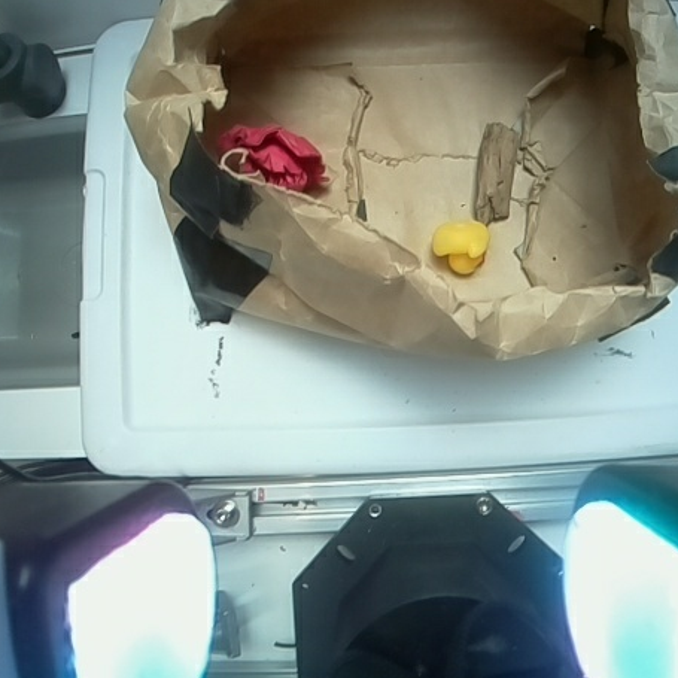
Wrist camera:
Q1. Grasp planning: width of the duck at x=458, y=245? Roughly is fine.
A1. 3 cm.

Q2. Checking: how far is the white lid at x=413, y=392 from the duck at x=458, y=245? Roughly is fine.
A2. 9 cm.

